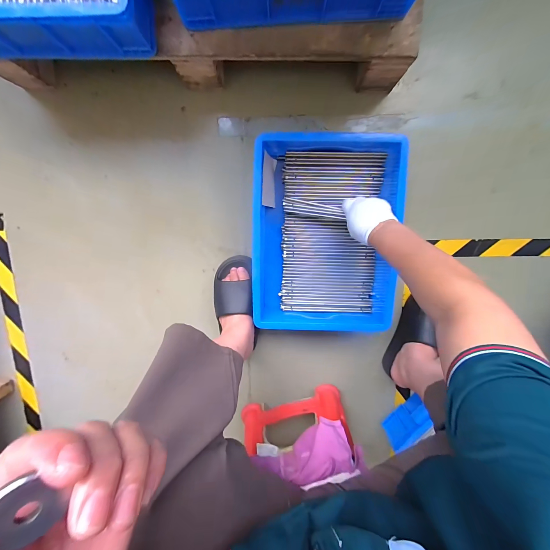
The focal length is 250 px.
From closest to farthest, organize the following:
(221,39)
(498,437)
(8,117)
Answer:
(498,437)
(221,39)
(8,117)

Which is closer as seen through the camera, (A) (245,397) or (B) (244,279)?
(B) (244,279)

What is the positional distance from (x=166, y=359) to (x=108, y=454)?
24.7 centimetres

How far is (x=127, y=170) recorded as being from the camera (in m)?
0.640

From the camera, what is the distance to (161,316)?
69.3cm

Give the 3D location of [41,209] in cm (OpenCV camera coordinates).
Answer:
(-59.1, -16.5, 64.4)

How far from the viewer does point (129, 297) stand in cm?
69.4

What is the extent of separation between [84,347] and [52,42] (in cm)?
68.6

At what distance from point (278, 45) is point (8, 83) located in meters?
0.623

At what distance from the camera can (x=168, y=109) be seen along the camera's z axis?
1.972ft

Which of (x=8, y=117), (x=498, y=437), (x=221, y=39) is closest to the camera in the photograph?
(x=498, y=437)

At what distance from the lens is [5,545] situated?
9.8 cm

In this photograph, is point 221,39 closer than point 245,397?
Yes

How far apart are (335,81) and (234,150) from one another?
291 mm

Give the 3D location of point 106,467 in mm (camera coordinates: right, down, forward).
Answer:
(-79, 90, 120)

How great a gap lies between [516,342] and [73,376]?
0.969 metres

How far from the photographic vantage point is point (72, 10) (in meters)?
0.368

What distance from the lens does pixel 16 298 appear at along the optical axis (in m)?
0.690

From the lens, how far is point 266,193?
62.0cm

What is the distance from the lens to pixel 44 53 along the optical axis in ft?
1.485

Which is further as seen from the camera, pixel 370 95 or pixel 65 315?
pixel 65 315

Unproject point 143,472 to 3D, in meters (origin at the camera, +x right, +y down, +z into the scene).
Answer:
(-0.068, 0.103, 0.133)

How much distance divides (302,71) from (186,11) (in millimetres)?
291
